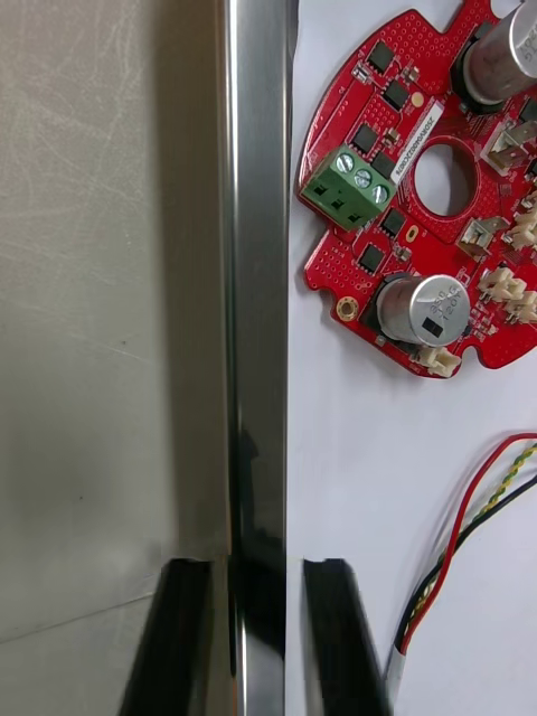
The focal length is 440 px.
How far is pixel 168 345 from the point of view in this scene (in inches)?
4.12

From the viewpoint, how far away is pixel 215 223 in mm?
103

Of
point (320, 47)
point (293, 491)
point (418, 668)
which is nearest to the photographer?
point (320, 47)

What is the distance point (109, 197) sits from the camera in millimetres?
93

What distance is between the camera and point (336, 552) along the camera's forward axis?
138 mm

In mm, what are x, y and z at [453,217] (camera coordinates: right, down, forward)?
(48, -35, 109)

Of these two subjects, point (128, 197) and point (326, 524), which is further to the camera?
point (326, 524)

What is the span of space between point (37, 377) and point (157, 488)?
40mm

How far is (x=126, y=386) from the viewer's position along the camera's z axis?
103 mm

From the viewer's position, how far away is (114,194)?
93 millimetres

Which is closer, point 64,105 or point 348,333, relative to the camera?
point 64,105

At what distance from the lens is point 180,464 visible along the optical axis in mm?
112

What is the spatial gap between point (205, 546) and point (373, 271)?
8.5 cm

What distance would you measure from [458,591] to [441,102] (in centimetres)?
16.5

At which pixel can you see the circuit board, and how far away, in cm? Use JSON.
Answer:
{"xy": [431, 214], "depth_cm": 10.7}

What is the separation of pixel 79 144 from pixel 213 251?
3.5 cm

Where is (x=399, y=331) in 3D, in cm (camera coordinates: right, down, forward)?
(3.2, -0.6, 10.2)

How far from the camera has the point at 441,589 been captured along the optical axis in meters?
0.16
